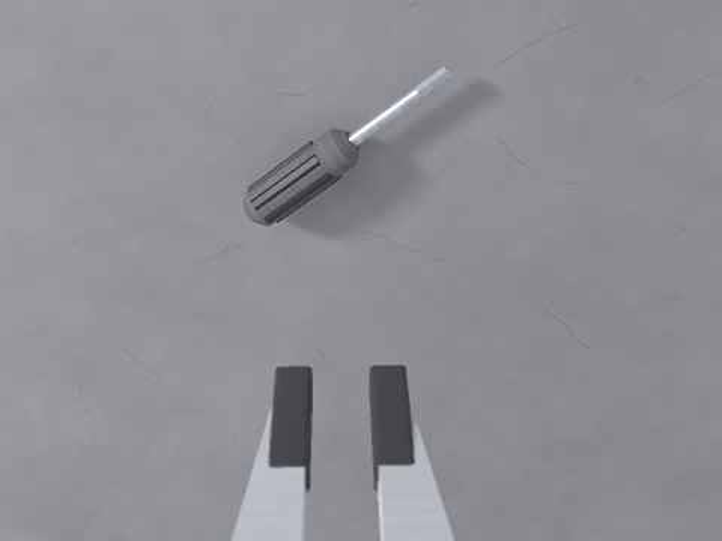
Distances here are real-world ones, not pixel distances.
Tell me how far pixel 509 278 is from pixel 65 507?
22.5cm

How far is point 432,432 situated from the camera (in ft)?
1.00

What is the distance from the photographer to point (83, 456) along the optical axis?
0.31m

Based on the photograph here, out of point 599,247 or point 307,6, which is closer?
point 307,6

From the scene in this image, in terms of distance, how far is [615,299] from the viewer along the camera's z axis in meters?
0.26

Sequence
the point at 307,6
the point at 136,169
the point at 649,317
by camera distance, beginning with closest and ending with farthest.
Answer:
the point at 307,6
the point at 136,169
the point at 649,317

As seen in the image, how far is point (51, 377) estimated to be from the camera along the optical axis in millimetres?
279

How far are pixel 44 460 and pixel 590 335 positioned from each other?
230 millimetres

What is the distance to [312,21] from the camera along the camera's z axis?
0.653ft

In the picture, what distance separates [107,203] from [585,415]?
205mm

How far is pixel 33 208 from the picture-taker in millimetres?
233

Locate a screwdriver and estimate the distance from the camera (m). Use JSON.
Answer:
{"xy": [322, 161], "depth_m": 0.211}

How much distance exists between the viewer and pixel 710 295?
0.868 feet

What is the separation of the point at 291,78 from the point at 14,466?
215 mm

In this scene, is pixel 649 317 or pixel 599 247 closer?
pixel 599 247

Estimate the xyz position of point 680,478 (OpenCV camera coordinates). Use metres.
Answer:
(0.145, 0.095, 0.332)

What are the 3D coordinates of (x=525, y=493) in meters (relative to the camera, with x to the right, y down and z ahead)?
(0.076, 0.103, 0.335)

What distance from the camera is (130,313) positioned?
0.26 m
